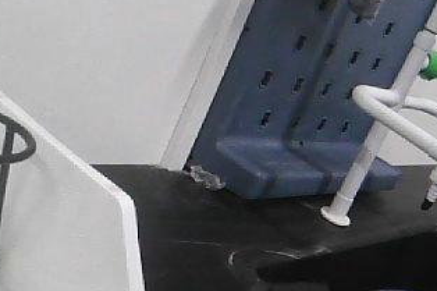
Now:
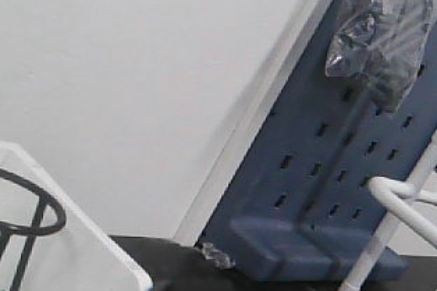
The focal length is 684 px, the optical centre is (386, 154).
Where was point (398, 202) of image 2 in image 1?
[384, 110]
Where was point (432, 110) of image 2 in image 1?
[413, 14]
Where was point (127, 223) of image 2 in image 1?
[110, 151]
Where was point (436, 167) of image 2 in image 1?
[420, 72]
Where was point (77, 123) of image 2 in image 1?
[42, 51]
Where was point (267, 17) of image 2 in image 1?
out of view
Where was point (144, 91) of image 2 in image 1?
[108, 12]
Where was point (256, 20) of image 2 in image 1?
out of view
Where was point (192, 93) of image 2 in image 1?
[160, 12]
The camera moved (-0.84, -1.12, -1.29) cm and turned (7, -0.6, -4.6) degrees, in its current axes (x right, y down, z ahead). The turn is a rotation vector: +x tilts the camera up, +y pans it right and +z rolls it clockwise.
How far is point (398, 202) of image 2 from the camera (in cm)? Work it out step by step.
Same point in image 1: (384, 110)
Lens distortion: small
With the camera's turn undone = (384, 110) rotated by (-7, 0.6, 4.6) degrees = (391, 194)
Disparity in y = 194 - 202 = -8 px, too small to triangulate
Depth ≈ 76.6 cm
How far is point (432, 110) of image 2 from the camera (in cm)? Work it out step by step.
Same point in image 1: (413, 14)
Lens distortion: small
With the camera's turn undone = (413, 14) rotated by (-7, 0.6, 4.6) degrees = (427, 102)
Disparity in y = 102 - 110 = -8 px, too small to triangulate
Depth ≈ 108.8 cm
